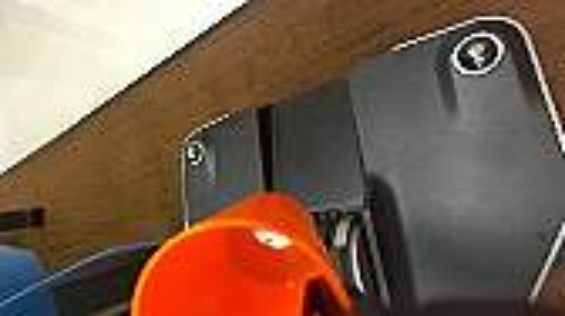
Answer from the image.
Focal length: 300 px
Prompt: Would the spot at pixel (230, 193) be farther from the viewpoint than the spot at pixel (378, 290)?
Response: yes

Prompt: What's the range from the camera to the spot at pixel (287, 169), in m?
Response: about 0.585 meters

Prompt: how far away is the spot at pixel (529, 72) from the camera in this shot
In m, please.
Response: about 0.364 meters

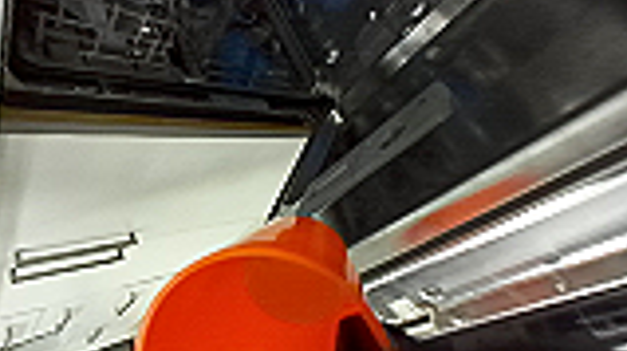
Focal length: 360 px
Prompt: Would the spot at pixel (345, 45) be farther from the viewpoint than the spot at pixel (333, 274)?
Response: yes

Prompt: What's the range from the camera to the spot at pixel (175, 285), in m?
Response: about 0.147 meters

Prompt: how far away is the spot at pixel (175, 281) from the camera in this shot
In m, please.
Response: about 0.148 meters

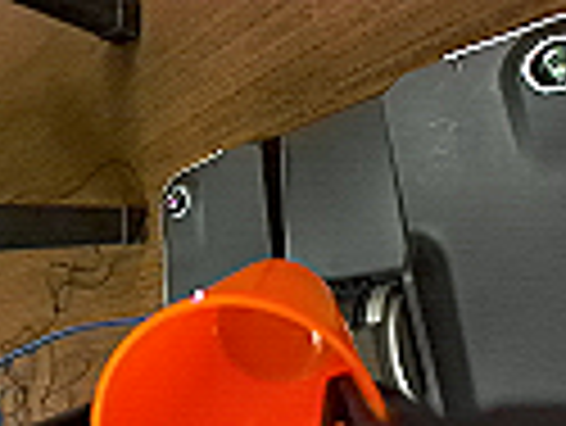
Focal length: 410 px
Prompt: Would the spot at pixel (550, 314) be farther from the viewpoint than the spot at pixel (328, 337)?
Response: yes

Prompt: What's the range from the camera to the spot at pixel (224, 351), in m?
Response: about 0.167 meters

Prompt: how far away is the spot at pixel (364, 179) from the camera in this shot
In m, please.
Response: about 0.539 meters

